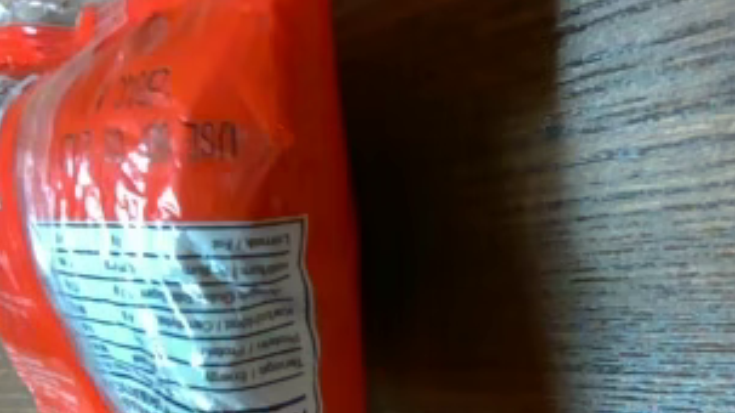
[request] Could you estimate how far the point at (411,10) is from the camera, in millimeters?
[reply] approx. 104 millimeters
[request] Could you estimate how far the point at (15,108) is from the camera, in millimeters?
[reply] approx. 110 millimeters
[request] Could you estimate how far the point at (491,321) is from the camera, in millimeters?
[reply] approx. 110 millimeters
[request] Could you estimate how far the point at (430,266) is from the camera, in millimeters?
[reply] approx. 115 millimeters
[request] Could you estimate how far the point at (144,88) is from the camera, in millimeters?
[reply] approx. 84 millimeters
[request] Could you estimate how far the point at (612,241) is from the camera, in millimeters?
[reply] approx. 94 millimeters
